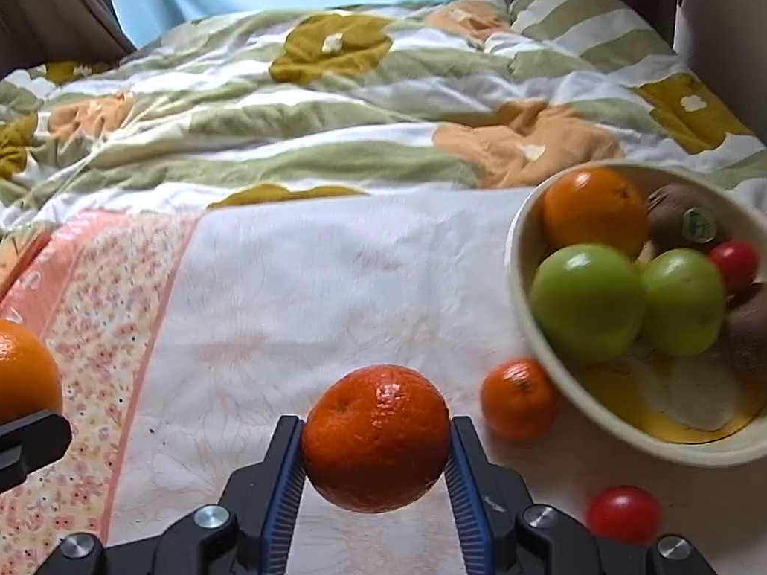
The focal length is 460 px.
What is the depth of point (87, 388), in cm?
24.6
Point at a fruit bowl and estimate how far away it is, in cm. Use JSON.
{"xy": [762, 238], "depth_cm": 21.0}
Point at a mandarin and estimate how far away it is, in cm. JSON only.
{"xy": [377, 432], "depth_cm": 9.8}
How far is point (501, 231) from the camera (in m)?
0.274
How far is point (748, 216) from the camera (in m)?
0.217
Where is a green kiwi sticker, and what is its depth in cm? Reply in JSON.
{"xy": [699, 227], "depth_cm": 20.3}
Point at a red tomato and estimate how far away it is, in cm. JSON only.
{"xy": [621, 513], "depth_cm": 15.1}
